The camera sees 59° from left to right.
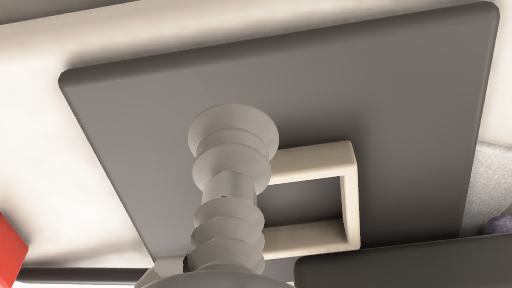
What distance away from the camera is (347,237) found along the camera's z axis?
35.6cm

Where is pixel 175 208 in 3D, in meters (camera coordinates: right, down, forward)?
(-0.065, 0.052, 0.370)

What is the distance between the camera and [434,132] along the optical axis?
321 mm

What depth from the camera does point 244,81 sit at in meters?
0.292

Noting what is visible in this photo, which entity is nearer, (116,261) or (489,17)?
(489,17)

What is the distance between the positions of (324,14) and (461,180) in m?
0.174

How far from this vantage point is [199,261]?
0.298 ft

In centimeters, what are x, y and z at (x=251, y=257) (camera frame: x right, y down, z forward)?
(-0.1, 2.3, 9.1)

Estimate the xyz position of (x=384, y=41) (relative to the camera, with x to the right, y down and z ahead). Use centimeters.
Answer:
(7.8, -6.2, 27.5)

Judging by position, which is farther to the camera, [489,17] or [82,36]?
[82,36]

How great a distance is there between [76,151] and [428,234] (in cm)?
30.1

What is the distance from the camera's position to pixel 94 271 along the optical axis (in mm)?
424

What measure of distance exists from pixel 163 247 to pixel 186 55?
192 mm

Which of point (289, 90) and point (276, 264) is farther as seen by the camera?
point (276, 264)

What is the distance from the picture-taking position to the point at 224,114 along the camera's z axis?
0.116 m

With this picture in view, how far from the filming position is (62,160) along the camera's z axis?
0.359m

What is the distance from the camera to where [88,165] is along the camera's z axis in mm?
362

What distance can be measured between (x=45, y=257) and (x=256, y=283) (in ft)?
1.418

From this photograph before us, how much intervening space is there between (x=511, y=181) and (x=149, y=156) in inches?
11.38

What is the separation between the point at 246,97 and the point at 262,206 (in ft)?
0.353

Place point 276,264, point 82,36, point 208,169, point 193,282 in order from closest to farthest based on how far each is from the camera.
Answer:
point 193,282 < point 208,169 < point 82,36 < point 276,264

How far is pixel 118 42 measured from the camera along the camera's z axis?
294mm

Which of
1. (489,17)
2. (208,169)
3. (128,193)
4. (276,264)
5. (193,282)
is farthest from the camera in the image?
(276,264)
